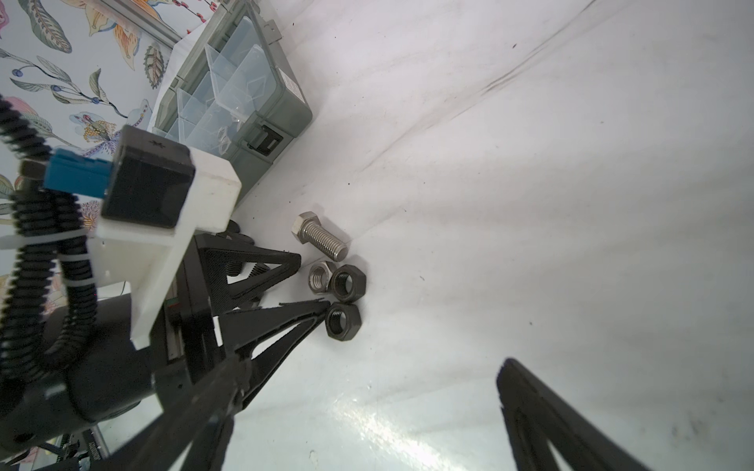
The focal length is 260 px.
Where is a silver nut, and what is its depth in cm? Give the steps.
Pixel: (323, 269)
Edges: (315, 293), (325, 261)
Size in the image = sqrt((325 - 315)^2 + (293 - 261)^2) = 34 px
Real size ≈ 2.6 cm
Distance = focal length * real size / size in the image = 260 * 2.6 / 34 = 19.9 cm
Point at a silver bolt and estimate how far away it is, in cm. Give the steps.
Pixel: (307, 229)
Edges: (297, 217), (340, 261)
Size in the image = sqrt((340 - 297)^2 + (261 - 217)^2) = 62 px
Real size ≈ 5.1 cm
Distance = focal length * real size / size in the image = 260 * 5.1 / 62 = 21.4 cm
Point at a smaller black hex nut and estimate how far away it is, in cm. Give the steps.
Pixel: (344, 318)
Edges: (325, 322), (361, 322)
Size in the image = 361 - 325 = 36 px
Real size ≈ 2.7 cm
Distance = focal length * real size / size in the image = 260 * 2.7 / 36 = 19.5 cm
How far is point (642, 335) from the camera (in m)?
0.12
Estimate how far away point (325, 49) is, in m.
0.29
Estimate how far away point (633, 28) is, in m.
0.14
